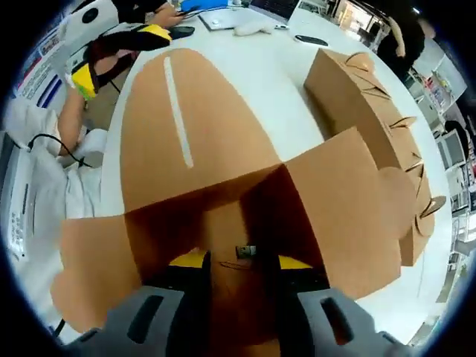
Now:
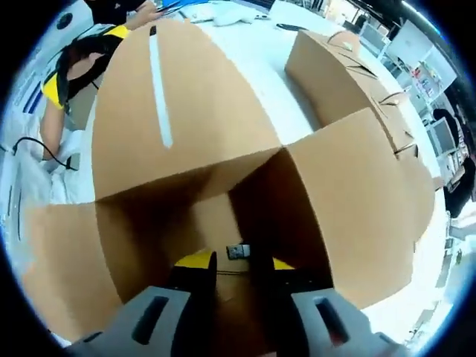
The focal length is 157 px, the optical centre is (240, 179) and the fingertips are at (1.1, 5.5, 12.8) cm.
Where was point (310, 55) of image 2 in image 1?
[328, 75]
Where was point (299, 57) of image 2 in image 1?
[317, 75]
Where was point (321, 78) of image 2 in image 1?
[337, 97]
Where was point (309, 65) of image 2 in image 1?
[326, 84]
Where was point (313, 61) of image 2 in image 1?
[330, 81]
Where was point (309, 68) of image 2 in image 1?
[326, 86]
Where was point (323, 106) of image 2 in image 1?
[337, 122]
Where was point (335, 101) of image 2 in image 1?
[347, 119]
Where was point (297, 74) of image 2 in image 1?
[314, 90]
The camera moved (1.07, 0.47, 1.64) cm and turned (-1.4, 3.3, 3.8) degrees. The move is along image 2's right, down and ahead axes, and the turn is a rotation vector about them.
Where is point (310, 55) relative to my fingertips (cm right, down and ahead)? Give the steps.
Same point in image 1: (328, 75)
Lens distortion: too large to triangulate
Estimated depth ≈ 13.7 cm
Right of the camera ≈ 8.8 cm
Down from the camera ≈ -15.7 cm
From the fingertips = (right, down, depth) - fingertips = (8.8, -15.7, 13.7) - (1.1, 5.5, 12.8) = (7.7, -21.2, 0.9) cm
Between the fingers? no
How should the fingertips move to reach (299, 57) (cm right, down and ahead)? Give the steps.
Same point in image 1: (317, 75)
Lens distortion: too large to triangulate
Estimated depth ≈ 15.7 cm
Right of the camera ≈ 8.1 cm
Down from the camera ≈ -16.8 cm
From the fingertips = (right, down, depth) - fingertips = (8.1, -16.8, 15.7) - (1.1, 5.5, 12.8) = (7.0, -22.3, 2.9) cm
Between the fingers? no
